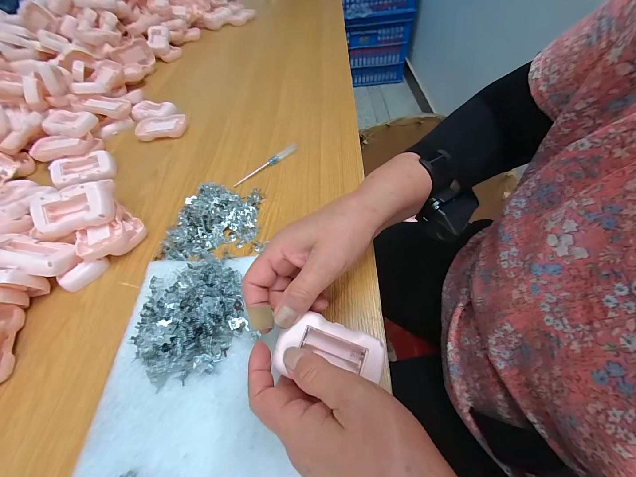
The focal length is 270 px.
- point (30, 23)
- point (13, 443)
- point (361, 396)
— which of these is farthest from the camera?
point (30, 23)

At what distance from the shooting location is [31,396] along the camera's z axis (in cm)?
26.8

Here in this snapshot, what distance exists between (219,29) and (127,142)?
570 millimetres

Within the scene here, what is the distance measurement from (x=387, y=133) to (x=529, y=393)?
93.4cm

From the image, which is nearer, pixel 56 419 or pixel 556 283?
pixel 556 283

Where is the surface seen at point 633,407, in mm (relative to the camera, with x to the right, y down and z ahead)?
(184, 99, 159)

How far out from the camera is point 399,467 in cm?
13.8

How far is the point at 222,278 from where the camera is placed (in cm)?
29.4

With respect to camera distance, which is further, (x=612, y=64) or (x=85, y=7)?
(x=85, y=7)

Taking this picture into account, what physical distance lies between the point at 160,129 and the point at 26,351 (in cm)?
39.1

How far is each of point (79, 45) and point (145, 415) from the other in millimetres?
794

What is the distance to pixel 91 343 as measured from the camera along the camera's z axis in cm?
29.2

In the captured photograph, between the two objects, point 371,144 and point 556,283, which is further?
point 371,144

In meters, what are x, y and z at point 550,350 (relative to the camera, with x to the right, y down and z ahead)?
(0.184, 0.089, 0.215)

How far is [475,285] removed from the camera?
301 millimetres

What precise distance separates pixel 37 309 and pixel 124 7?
2.726 feet

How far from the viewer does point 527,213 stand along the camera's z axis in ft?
0.806

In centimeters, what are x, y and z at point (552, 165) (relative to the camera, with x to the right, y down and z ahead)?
(18.6, -5.8, 21.6)

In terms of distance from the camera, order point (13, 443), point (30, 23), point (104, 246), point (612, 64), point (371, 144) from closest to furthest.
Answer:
point (612, 64), point (13, 443), point (104, 246), point (30, 23), point (371, 144)

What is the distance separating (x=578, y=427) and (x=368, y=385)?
5.98 inches

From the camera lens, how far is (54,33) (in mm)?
632

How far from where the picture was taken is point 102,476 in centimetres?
21.7

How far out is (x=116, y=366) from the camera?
268mm
